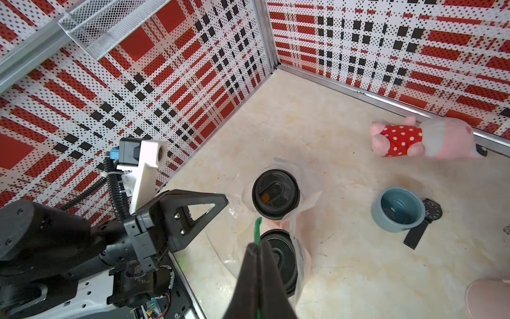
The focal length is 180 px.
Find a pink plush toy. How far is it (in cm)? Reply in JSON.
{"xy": [443, 138], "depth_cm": 37.0}
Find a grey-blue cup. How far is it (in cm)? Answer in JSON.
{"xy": [397, 206], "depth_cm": 39.9}
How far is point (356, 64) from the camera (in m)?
0.568
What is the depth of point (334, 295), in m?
0.372
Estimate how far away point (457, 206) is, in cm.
37.7
